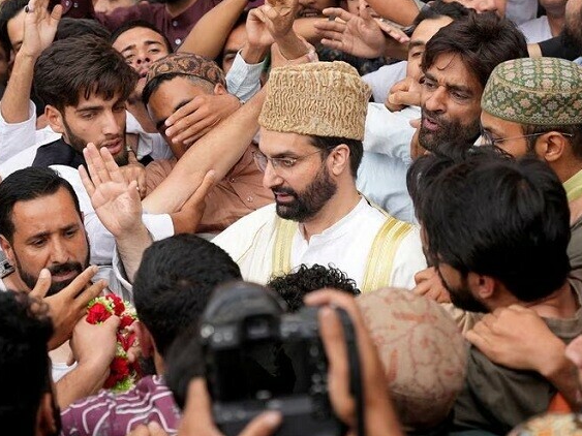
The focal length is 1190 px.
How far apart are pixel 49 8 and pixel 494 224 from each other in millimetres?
4653

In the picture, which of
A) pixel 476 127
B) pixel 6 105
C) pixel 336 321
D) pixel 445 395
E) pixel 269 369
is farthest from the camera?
pixel 6 105

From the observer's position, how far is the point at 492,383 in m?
3.27

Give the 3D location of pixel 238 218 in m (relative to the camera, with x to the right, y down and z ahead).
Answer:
(-0.25, 0.00, 5.55)

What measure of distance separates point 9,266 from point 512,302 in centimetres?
239

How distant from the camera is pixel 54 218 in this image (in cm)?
479

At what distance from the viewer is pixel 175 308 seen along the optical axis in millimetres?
3269

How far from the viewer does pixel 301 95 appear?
451cm

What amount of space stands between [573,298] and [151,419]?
4.25 feet

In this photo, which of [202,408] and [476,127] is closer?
[202,408]

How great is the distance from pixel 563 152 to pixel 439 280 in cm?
94

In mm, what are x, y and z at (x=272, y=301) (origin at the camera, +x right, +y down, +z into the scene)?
(-35, 158, 2250)

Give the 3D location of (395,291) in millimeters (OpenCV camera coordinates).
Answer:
(264, 187, 2998)

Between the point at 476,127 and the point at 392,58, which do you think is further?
the point at 392,58

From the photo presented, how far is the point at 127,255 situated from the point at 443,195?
1793 millimetres

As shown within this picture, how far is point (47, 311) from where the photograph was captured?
307 centimetres

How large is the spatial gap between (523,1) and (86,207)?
3163 mm

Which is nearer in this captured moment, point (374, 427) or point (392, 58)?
point (374, 427)

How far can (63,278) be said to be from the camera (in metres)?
4.76

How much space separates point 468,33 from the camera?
490 centimetres

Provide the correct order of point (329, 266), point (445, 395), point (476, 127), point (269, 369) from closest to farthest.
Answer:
1. point (445, 395)
2. point (269, 369)
3. point (329, 266)
4. point (476, 127)

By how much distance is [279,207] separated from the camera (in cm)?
452

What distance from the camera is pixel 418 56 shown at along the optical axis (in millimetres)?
5452
